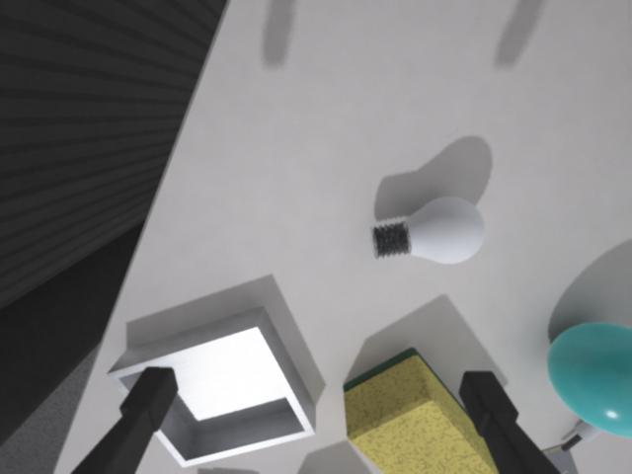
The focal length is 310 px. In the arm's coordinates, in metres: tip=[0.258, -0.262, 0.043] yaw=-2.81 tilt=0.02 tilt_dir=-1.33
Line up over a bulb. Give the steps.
Bulb: at (434, 232)
Going straight down, the gripper lands at: (318, 257)
Offset right in the image ≈ 0.052 m
Offset up in the image ≈ 0.026 m
Image right, in the arm's axes = (cos(yaw), sin(yaw)) = (cos(-2.81), sin(-2.81)) = (-0.946, -0.326)
Image up, in the arm's axes = (-sin(yaw), cos(yaw)) = (0.326, -0.946)
Move = offset right * image right + offset up * image up = 0.052 * (-0.946, -0.326) + 0.026 * (0.326, -0.946) = (-0.041, -0.042) m
Goal = tip + move = (0.258, -0.262) + (-0.041, -0.042) = (0.217, -0.304) m
Distance to move = sqrt((-0.041)^2 + (-0.042)^2) = 0.059 m
Lined up already (within 0.02 m)? 0.059 >= 0.02, so no
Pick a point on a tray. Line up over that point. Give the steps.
Tray: at (224, 388)
Going straight down, the gripper lands at: (318, 257)
Offset right in the image ≈ -0.063 m
Offset up in the image ≈ -0.097 m
Image right, in the arm's axes = (cos(yaw), sin(yaw)) = (cos(-2.81), sin(-2.81)) = (-0.946, -0.326)
Image up, in the arm's axes = (-sin(yaw), cos(yaw)) = (0.326, -0.946)
Move = offset right * image right + offset up * image up = -0.063 * (-0.946, -0.326) + (-0.097) * (0.326, -0.946) = (0.028, 0.112) m
Goal = tip + move = (0.258, -0.262) + (0.028, 0.112) = (0.286, -0.150) m
Distance to move = sqrt(0.028^2 + 0.112^2) = 0.115 m
Lined up already (within 0.02 m)? 0.115 >= 0.02, so no
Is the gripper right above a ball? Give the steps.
Ball: at (594, 374)
Going straight down, the gripper lands at: (318, 257)
Offset right in the image ≈ 0.137 m
Offset up in the image ≈ -0.044 m
Image right, in the arm's axes = (cos(yaw), sin(yaw)) = (cos(-2.81), sin(-2.81)) = (-0.946, -0.326)
Image up, in the arm's axes = (-sin(yaw), cos(yaw)) = (0.326, -0.946)
Move = offset right * image right + offset up * image up = 0.137 * (-0.946, -0.326) + (-0.044) * (0.326, -0.946) = (-0.144, -0.003) m
Goal = tip + move = (0.258, -0.262) + (-0.144, -0.003) = (0.114, -0.265) m
Distance to move = sqrt((-0.144)^2 + (-0.003)^2) = 0.144 m
Lined up (within 0.02 m)? 0.144 >= 0.02, so no
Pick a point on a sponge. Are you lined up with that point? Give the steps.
Sponge: at (412, 421)
Going straight down, the gripper lands at: (318, 257)
Offset right in the image ≈ 0.052 m
Offset up in the image ≈ -0.079 m
Image right, in the arm's axes = (cos(yaw), sin(yaw)) = (cos(-2.81), sin(-2.81)) = (-0.946, -0.326)
Image up, in the arm's axes = (-sin(yaw), cos(yaw)) = (0.326, -0.946)
Move = offset right * image right + offset up * image up = 0.052 * (-0.946, -0.326) + (-0.079) * (0.326, -0.946) = (-0.075, 0.058) m
Goal = tip + move = (0.258, -0.262) + (-0.075, 0.058) = (0.183, -0.204) m
Distance to move = sqrt((-0.075)^2 + 0.058^2) = 0.095 m
Lined up (within 0.02 m)? 0.095 >= 0.02, so no
